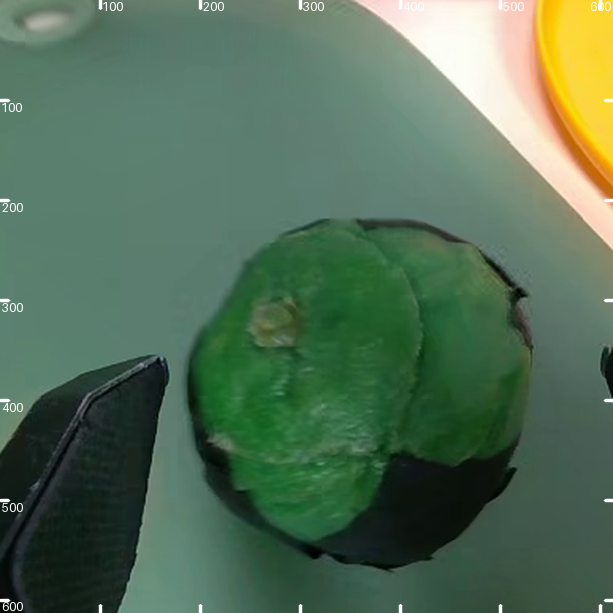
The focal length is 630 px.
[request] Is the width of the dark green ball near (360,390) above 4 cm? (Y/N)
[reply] Y.
